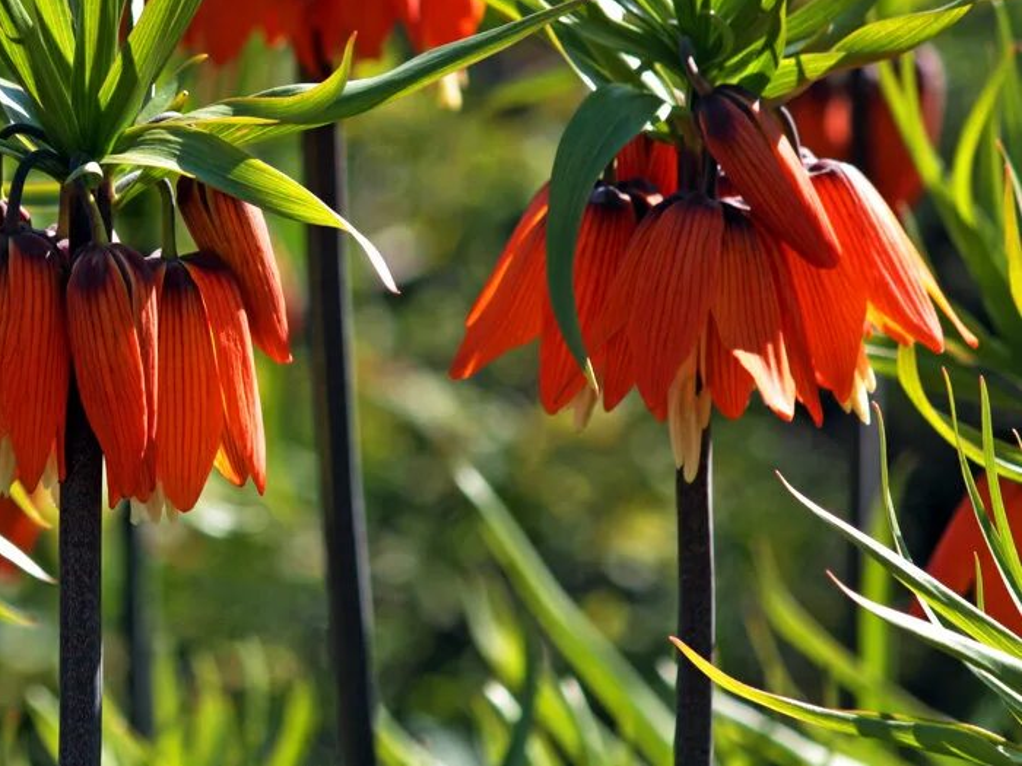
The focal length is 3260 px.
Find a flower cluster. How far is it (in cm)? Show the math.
Location: (716, 282)
Edge pixels: (470, 312), (920, 256)
Apparent span = √((920 − 470)² + (312 − 256)²) = 453 px
True span ≈ 9.5 cm
Distance = focal length × true span / apparent span = 3260 × 9.5 / 453 = 68.4 cm
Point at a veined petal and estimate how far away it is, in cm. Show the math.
Location: (117, 356)
Edge pixels: (107, 247), (130, 496)
Apparent span = √((130 − 107)² + (496 − 247)²) = 250 px
True span ≈ 5.0 cm
Distance = focal length × true span / apparent span = 3260 × 5.0 / 250 = 65.2 cm
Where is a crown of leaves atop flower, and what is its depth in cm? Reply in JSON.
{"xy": [110, 25], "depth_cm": 64.6}
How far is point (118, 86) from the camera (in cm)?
65.4
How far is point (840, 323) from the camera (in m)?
0.687
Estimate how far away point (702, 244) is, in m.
0.675
